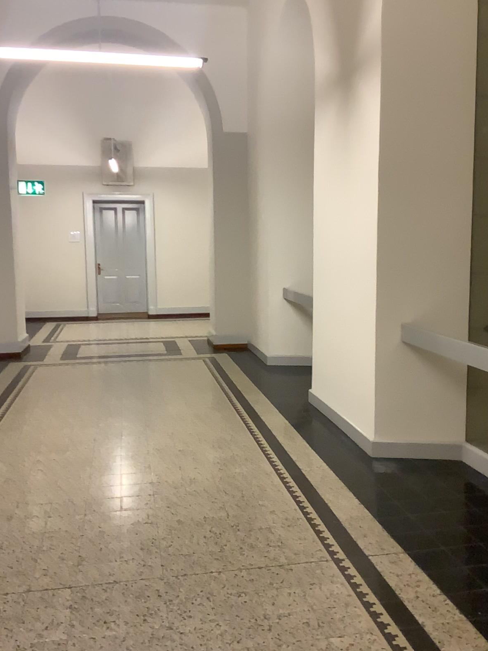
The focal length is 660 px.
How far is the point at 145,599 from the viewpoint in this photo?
288 cm

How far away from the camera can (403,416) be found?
472 centimetres

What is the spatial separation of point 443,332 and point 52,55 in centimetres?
345

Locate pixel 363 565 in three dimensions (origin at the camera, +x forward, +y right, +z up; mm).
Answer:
(3149, 564, -1136)

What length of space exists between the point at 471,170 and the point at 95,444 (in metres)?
3.34

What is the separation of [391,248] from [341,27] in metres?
1.77

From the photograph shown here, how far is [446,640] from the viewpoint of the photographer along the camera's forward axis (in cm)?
256

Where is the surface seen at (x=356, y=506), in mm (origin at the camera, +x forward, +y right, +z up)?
(3837, 653, -1046)

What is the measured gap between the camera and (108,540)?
3.44 meters

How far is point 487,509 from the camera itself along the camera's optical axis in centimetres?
377

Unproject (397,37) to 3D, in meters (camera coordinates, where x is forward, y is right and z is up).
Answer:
(4.36, 1.03, 1.93)

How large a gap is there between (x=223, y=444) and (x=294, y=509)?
1234 millimetres

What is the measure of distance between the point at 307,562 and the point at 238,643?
71 cm

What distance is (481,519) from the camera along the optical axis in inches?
143

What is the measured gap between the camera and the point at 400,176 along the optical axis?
4.46m

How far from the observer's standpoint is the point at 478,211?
4.58 metres

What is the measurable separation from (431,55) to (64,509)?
367cm

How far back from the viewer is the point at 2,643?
2.60 m
